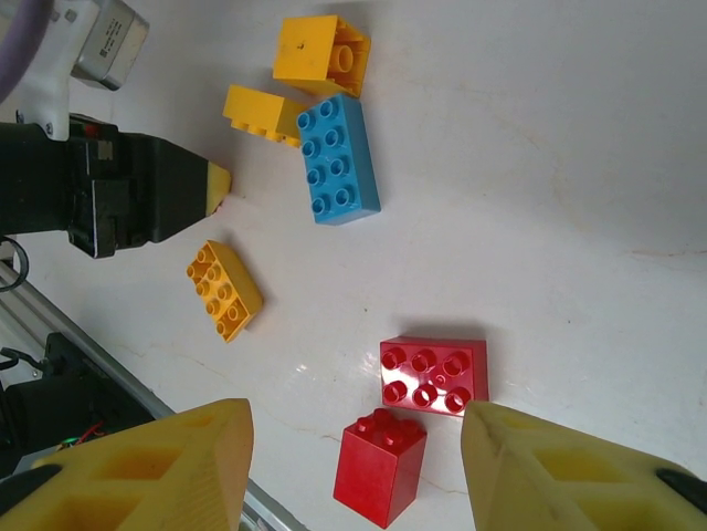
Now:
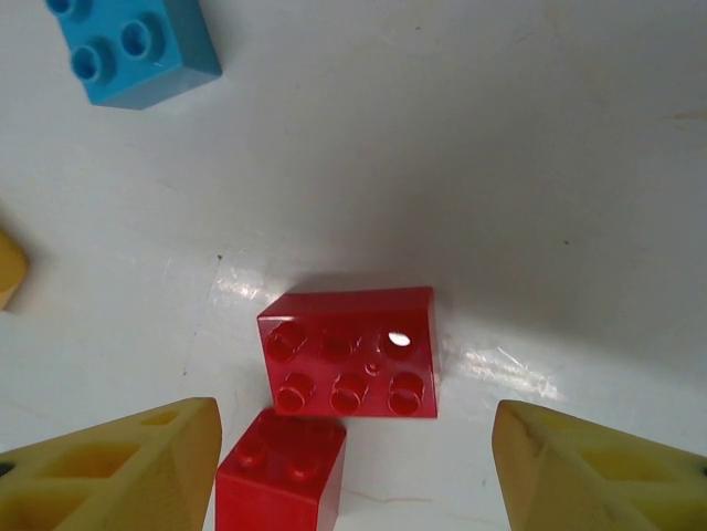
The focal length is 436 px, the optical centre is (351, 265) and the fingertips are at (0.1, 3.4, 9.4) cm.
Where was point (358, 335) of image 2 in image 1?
[434, 360]
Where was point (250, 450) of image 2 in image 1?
[365, 422]
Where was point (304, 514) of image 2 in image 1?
[388, 464]
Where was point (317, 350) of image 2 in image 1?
[410, 366]
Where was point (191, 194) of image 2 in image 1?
[355, 272]
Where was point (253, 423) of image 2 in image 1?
[370, 414]
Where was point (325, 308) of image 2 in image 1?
[418, 343]
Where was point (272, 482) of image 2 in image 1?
[374, 442]
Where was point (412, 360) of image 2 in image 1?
[463, 379]
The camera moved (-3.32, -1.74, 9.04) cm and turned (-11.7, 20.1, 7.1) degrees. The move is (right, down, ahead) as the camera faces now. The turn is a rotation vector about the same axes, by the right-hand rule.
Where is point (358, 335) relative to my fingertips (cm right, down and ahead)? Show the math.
Same point in image 1: (434, 360)
Lens distortion: small
Without the rotation = (434, 360) rotated by (11.7, -20.1, -7.1) degrees = (285, 267)
Shift in x = 285 - 358 = -73 px
Pixels from centre = 285 - 351 = -66 px
Depth = (focal length * move right - pixels from centre * move ahead) / shift = (436 * (-3.32) - (-66) * 9.04) / (-73) = (-1447.52 - (-596.64)) / (-73) = -850.88 / (-73) = 11.7 cm
Right of the camera = (x - centre x) * depth / focal length = (358 - 351) * 11.7 / 436 = 0.2 cm
Down from the camera = (y - centre y) * depth / focal length = (335 - 265) * 11.7 / 436 = 1.9 cm
Offset = (right, down, depth) - fingertips = (0.2, 1.9, 11.7) - (0.1, 3.4, 9.4) = (0.1, -1.5, 2.3) cm
Between the fingers? no
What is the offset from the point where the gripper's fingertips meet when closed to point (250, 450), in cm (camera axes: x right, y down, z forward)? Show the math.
Same point in image 1: (365, 422)
Lens distortion: small
Without the rotation = (365, 422) rotated by (11.7, -20.1, -7.1) degrees = (225, 338)
Shift in y = 338 - 450 = -112 px
Pixels from centre = 338 - 265 = 73 px
Depth = (focal length * move down - pixels from centre * move ahead) / shift = (436 * (-1.74) - 73 * 9.04) / (-112) = (-758.64 - 659.92) / (-112) = -1418.56 / (-112) = 12.7 cm
Right of the camera = (x - centre x) * depth / focal length = (250 - 351) * 12.7 / 436 = -2.9 cm
Down from the camera = (y - centre y) * depth / focal length = (450 - 265) * 12.7 / 436 = 5.4 cm
Offset = (right, down, depth) - fingertips = (-2.9, 5.4, 12.7) - (0.1, 3.4, 9.4) = (-3.0, 2.0, 3.3) cm
Between the fingers? no
